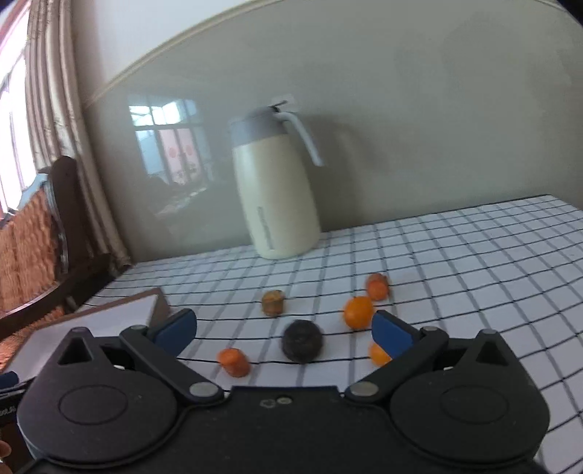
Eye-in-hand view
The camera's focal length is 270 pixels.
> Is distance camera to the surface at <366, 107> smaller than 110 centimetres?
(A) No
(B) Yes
(B) Yes
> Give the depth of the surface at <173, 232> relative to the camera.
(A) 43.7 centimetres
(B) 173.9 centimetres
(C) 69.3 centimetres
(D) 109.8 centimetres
(C) 69.3 centimetres
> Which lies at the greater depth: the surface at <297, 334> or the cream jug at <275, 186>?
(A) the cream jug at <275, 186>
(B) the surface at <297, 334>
(A) the cream jug at <275, 186>
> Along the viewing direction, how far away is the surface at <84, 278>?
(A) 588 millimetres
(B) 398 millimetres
(A) 588 millimetres
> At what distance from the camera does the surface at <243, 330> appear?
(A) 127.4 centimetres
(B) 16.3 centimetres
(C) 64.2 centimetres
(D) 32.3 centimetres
(D) 32.3 centimetres
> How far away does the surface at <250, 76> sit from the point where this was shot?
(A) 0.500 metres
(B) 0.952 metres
(A) 0.500 metres
